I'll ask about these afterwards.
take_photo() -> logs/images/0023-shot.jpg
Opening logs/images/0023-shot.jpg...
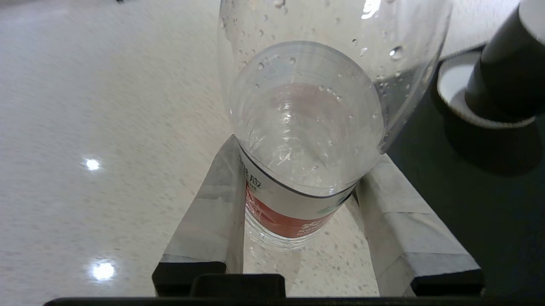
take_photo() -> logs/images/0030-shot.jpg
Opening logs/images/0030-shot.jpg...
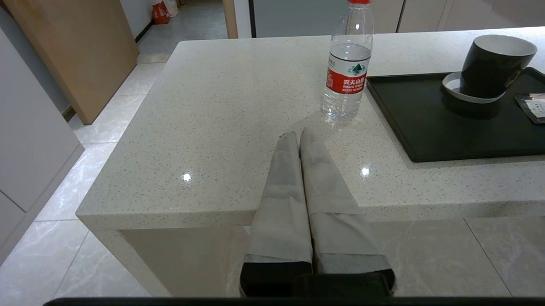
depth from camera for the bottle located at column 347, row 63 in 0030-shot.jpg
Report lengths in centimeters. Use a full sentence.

In camera coordinates, the bottle located at column 347, row 63 in 0030-shot.jpg has a depth of 40.6 centimeters.

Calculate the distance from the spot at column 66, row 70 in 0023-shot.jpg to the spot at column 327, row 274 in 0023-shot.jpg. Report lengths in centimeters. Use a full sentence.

The real-world distance between the spot at column 66, row 70 in 0023-shot.jpg and the spot at column 327, row 274 in 0023-shot.jpg is approximately 39.8 centimeters.

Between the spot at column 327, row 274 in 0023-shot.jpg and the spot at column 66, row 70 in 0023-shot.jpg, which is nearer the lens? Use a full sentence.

Between the spot at column 66, row 70 in 0023-shot.jpg and the spot at column 327, row 274 in 0023-shot.jpg, the one that comes first in depth is the spot at column 327, row 274 in 0023-shot.jpg.

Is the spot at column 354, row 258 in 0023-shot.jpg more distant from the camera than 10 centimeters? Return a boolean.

true

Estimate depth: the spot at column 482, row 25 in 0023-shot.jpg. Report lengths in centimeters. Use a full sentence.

The distance between the lens and the spot at column 482, row 25 in 0023-shot.jpg is 37.5 centimeters.

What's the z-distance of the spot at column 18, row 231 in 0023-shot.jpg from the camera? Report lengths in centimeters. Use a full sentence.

Relative to the camera, the spot at column 18, row 231 in 0023-shot.jpg sits at a depth of 24.7 centimeters.

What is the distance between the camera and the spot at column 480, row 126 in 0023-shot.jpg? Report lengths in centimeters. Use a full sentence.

The estimated depth of the spot at column 480, row 126 in 0023-shot.jpg from the camera is 28.6 centimeters.

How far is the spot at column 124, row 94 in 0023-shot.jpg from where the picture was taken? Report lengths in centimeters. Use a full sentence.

The spot at column 124, row 94 in 0023-shot.jpg is at a depth of 32.9 centimeters.

